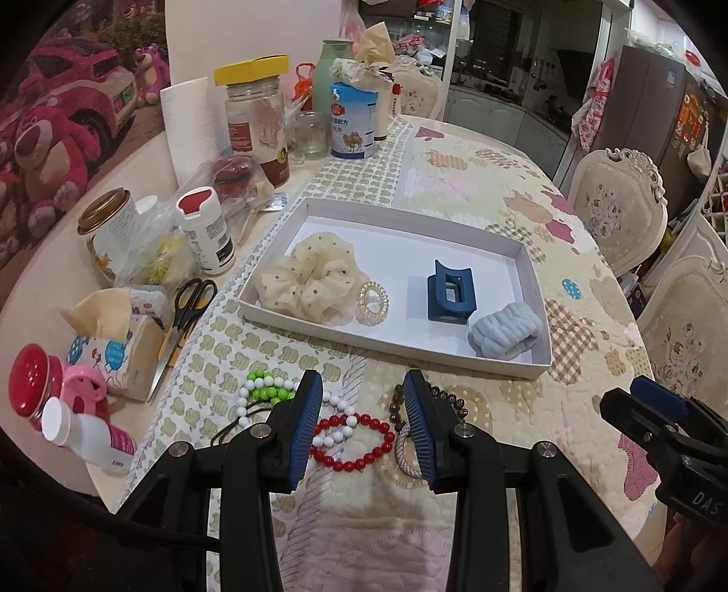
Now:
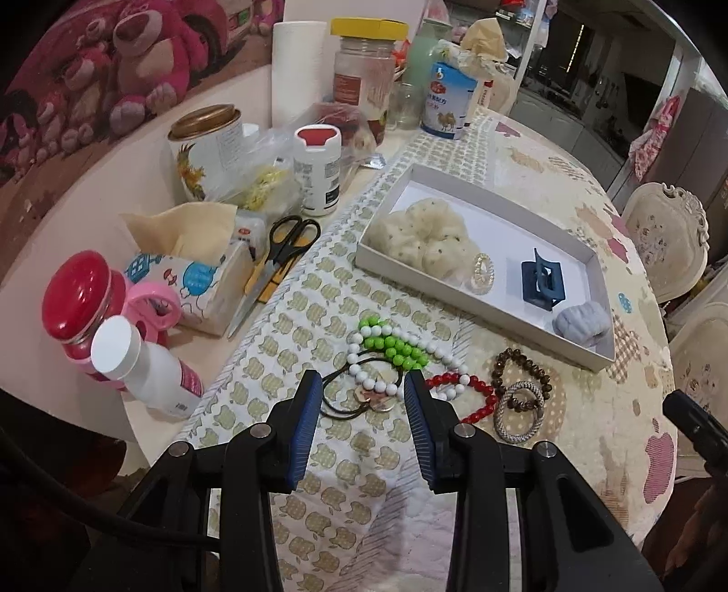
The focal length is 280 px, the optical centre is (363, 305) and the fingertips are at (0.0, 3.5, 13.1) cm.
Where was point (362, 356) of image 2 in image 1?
[252, 408]
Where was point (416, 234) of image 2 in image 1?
[297, 277]
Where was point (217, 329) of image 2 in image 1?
[137, 396]
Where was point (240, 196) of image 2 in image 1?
[144, 271]
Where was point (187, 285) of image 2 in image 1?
[108, 361]
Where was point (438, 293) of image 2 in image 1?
[322, 334]
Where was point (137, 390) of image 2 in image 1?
[79, 453]
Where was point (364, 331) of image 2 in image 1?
[249, 385]
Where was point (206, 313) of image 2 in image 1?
[123, 384]
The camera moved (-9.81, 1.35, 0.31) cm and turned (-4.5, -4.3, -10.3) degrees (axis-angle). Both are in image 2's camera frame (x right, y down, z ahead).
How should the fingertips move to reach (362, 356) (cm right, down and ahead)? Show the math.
Match in image 1: (252, 408)
Lens distortion: too large to triangulate
Depth by eye ≈ 24.6 cm
Right of the camera = (x - centre x) × depth / focal length = (362 - 363) × 24.6 / 280 = -0.1 cm
Down from the camera = (y - centre y) × depth / focal length = (356 - 305) × 24.6 / 280 = 4.5 cm
Offset = (right, down, depth) - fingertips = (-0.1, 4.5, 24.6) - (0.0, 3.5, 13.1) = (-0.1, 1.0, 11.5) cm
Between the fingers? no
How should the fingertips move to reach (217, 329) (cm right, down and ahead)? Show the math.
Match in image 1: (137, 396)
Lens distortion: too large to triangulate
Depth by eye ≈ 23.1 cm
Right of the camera ≈ -13.4 cm
Down from the camera ≈ 2.2 cm
Offset = (right, down, depth) - fingertips = (-13.4, 2.2, 23.1) - (0.0, 3.5, 13.1) = (-13.4, -1.3, 10.0) cm
Between the fingers? no
